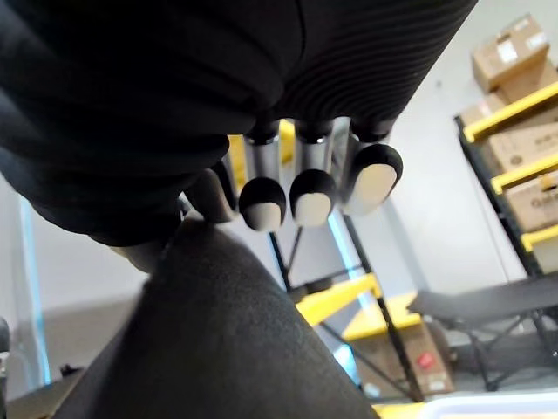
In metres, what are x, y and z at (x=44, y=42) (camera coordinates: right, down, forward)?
(-0.032, -0.025, 0.037)

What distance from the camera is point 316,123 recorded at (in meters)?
0.105

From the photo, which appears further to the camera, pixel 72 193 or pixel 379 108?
pixel 379 108

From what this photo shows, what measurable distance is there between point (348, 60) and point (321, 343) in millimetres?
66

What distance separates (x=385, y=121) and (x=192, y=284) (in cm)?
8.2

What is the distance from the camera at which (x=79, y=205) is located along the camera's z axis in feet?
0.200

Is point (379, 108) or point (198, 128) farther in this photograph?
point (379, 108)

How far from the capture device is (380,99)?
7.8cm

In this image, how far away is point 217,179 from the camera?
4.06 inches

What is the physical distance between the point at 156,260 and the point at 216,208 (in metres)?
0.030

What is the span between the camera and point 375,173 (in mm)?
105

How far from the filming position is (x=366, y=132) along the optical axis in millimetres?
99

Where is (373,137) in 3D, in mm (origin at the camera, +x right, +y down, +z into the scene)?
(38, -32, 101)

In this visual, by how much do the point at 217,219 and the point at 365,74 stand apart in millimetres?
72

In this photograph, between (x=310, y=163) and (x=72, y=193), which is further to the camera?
(x=310, y=163)

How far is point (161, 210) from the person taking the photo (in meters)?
0.079

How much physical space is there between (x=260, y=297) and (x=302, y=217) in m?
0.077

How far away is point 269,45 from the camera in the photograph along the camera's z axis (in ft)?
0.163

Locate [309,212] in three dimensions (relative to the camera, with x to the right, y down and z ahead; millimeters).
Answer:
(18, -5, 130)

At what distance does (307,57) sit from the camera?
0.060 meters

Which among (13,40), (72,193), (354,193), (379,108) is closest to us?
(13,40)

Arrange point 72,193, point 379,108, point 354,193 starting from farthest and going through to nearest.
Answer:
1. point 354,193
2. point 379,108
3. point 72,193

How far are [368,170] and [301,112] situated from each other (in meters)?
0.038
